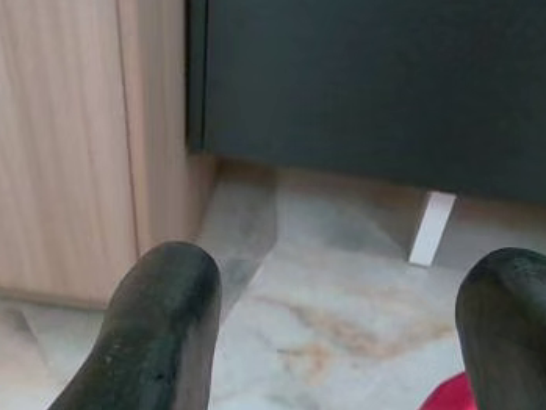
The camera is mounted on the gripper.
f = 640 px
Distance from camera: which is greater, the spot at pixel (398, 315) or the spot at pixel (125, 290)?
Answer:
spot at pixel (398, 315)
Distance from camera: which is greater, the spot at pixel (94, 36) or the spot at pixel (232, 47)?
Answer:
spot at pixel (232, 47)
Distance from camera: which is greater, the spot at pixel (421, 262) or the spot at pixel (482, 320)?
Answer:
spot at pixel (421, 262)
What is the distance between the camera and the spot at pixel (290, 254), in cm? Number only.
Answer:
102
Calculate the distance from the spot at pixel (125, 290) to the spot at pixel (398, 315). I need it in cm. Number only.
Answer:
89
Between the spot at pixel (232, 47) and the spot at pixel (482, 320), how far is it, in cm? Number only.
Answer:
68
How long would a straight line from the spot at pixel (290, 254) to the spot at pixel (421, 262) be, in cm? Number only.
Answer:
22
